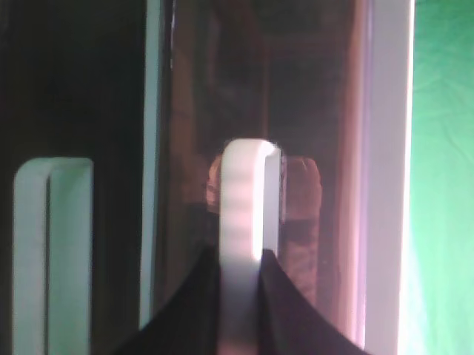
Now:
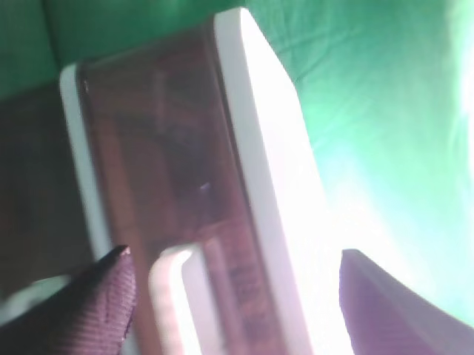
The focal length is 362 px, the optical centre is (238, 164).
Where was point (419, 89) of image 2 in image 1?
out of view
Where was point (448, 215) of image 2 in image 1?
out of view
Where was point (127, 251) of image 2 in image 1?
on the gripper
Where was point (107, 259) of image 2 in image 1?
on the gripper
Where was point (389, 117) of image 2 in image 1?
[454, 101]
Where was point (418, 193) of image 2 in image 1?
[463, 188]
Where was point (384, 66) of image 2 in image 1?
[463, 46]
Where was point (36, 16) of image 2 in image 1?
out of view
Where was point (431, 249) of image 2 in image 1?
[461, 249]
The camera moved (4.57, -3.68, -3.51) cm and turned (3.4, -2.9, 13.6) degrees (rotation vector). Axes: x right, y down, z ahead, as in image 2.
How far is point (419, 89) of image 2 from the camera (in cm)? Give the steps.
Same point in image 1: out of view, so can't triangulate
Depth ≈ 34.9 cm
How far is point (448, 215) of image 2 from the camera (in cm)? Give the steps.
Same point in image 1: out of view, so can't triangulate
Depth ≈ 34.1 cm
